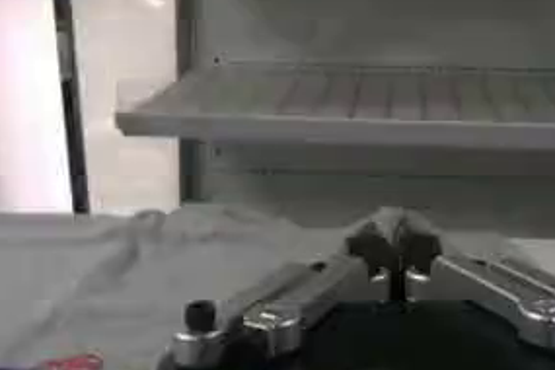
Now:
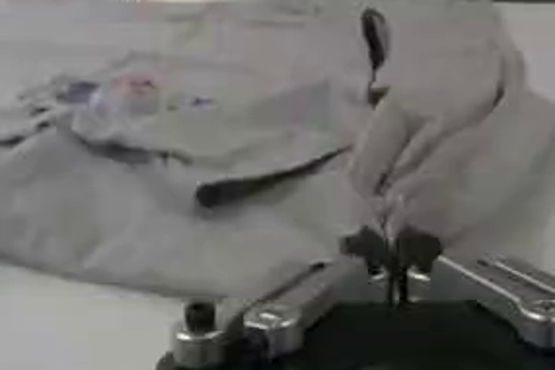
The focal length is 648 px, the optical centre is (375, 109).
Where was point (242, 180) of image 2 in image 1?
out of view
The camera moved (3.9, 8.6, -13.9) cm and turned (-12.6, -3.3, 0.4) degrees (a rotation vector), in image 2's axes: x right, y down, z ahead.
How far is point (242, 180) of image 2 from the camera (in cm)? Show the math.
Match in image 1: out of view, so can't triangulate
Depth ≈ 29.4 cm
